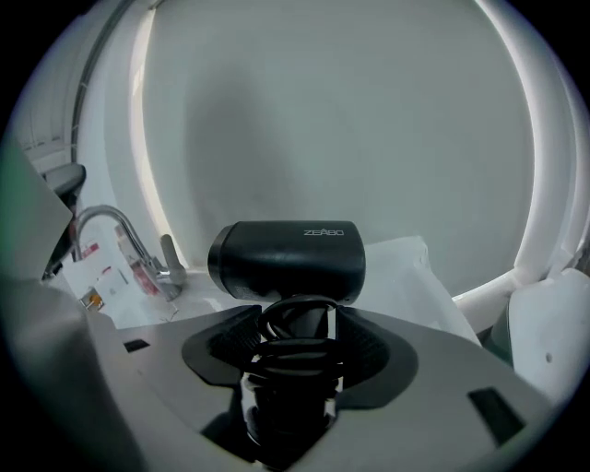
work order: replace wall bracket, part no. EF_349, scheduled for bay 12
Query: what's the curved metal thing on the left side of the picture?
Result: it looks like a chrome faucet.
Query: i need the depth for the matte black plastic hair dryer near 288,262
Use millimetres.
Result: In this image, the depth of the matte black plastic hair dryer near 288,262 is roughly 101 mm.
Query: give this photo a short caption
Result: gripper view of a bathroom sink area
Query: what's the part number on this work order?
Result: the part number is EF_349.
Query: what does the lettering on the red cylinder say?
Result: the cylinder is black; it says zeabo
